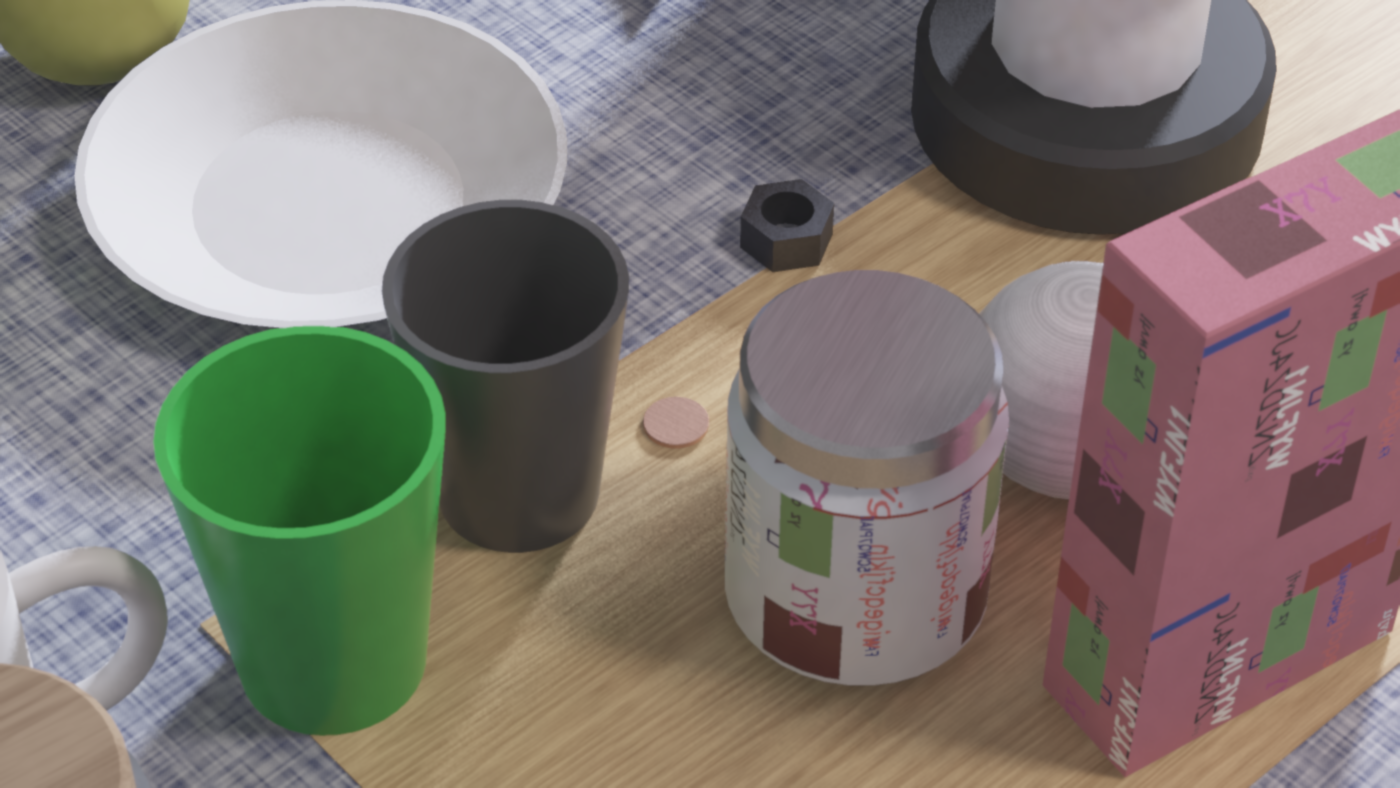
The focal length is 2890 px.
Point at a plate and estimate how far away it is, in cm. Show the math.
Location: (308, 155)
Opposite edges: (76, 168), (566, 158)
Span in pixels = sqrt((566 - 76)^2 + (168 - 158)^2) = 490 px
Physical span ≈ 15.0 cm
Depth = focal length * physical span / span in pixels = 2890 * 15.0 / 490 = 88.5 cm
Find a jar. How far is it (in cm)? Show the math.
Location: (863, 476)
Opposite edges: (863, 684), (870, 270)
Span in pixels = sqrt((870 - 863)^2 + (684 - 270)^2) = 414 px
Physical span ≈ 11.1 cm
Depth = focal length * physical span / span in pixels = 2890 * 11.1 / 414 = 77.5 cm
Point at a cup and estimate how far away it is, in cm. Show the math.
Location: (512, 314)
Opposite edges: (481, 202), (574, 534)
Span in pixels = sqrt((574 - 481)^2 + (534 - 202)^2) = 345 px
Physical span ≈ 9.7 cm
Depth = focal length * physical span / span in pixels = 2890 * 9.7 / 345 = 81.3 cm
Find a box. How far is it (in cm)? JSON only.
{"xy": [1236, 453], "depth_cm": 68.0}
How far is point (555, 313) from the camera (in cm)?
80.7
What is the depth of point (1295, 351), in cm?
66.4
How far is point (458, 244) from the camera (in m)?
0.790
